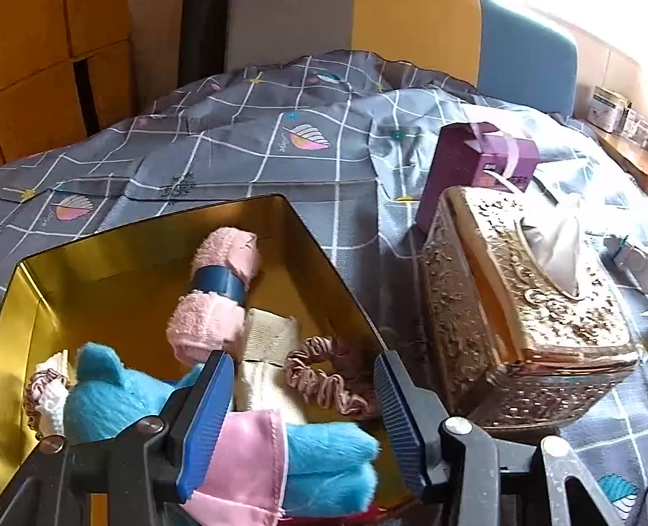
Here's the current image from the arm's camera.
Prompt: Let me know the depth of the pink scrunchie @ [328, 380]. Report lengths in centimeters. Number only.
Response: 19.8

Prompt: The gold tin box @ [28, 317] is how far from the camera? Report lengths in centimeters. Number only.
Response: 23.6

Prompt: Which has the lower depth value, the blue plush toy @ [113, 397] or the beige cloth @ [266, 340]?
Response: blue plush toy

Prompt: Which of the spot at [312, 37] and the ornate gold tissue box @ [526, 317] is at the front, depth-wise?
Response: ornate gold tissue box @ [526, 317]

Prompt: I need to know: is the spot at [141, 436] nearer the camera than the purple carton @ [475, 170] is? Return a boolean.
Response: true

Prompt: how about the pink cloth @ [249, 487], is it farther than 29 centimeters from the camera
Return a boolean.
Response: false

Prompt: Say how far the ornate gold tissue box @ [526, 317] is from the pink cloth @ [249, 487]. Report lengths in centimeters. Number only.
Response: 15.6

